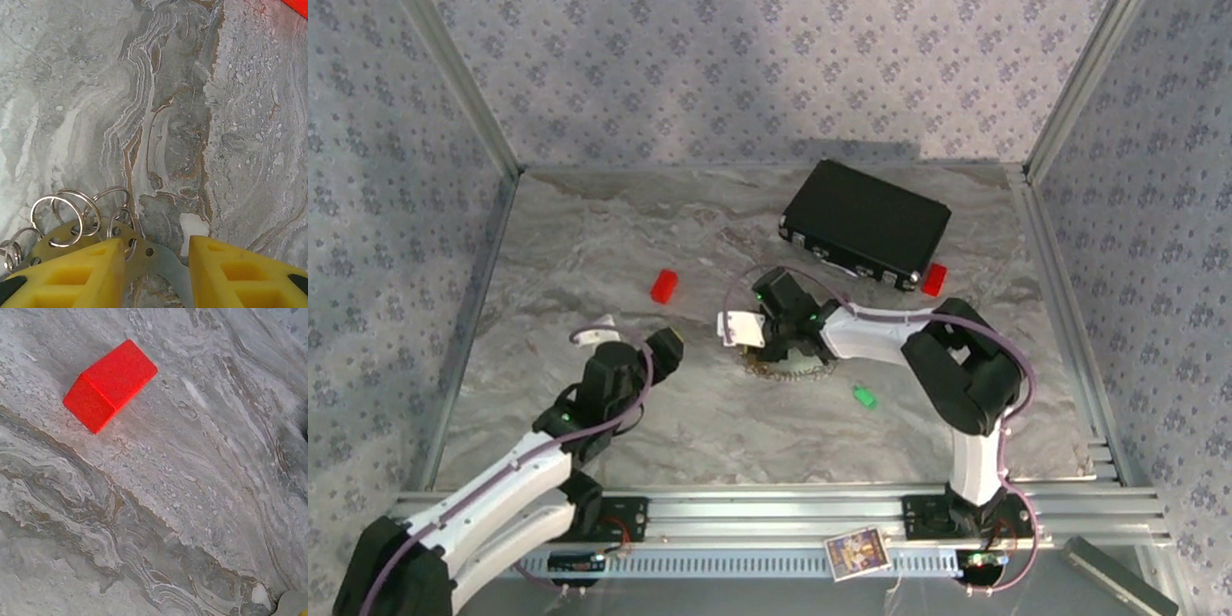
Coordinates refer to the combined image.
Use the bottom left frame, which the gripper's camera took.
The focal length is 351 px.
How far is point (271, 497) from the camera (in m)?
0.318
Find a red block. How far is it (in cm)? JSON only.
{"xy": [110, 384], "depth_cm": 20.7}
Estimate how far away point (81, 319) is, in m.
0.258
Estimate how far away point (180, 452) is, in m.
0.269
